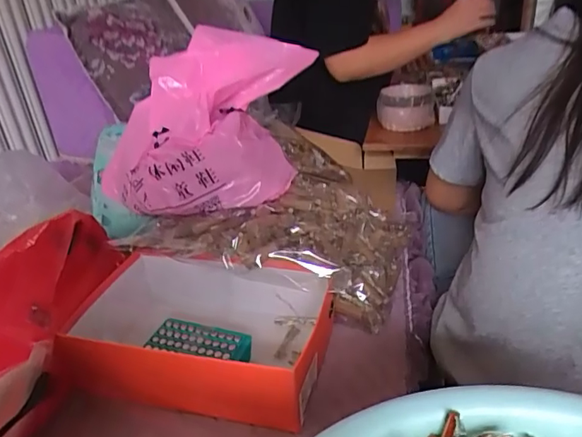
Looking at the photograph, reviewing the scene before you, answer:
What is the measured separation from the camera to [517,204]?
1.827ft

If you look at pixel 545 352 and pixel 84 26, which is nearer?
pixel 545 352

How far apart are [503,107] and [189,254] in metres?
0.437

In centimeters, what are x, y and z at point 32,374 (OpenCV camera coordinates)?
(-27.9, 16.9, 53.5)

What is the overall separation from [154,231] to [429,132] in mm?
687

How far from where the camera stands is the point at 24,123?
4.423 feet

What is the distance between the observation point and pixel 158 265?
0.762m

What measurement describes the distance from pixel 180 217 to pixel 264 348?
0.219 m

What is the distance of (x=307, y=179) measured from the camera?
807 millimetres

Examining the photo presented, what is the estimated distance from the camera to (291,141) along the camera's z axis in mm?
994

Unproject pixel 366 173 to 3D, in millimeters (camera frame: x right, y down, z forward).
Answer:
(177, -104, 1162)

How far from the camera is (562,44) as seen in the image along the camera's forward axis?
21.15 inches

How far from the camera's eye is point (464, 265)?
67.5cm

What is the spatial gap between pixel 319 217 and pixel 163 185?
226mm

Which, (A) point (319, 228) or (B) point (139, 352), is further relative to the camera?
(A) point (319, 228)

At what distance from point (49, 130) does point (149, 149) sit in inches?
33.49

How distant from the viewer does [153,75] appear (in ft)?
2.471

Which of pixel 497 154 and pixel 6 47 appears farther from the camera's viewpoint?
pixel 6 47

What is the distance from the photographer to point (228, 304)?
2.487 ft

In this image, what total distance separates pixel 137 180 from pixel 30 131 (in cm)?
81.9

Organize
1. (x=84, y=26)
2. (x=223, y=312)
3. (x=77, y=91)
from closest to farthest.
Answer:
1. (x=223, y=312)
2. (x=84, y=26)
3. (x=77, y=91)

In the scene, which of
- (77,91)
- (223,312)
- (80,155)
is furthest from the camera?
(80,155)

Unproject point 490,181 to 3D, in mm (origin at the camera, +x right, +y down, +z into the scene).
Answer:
(244, -45, 605)
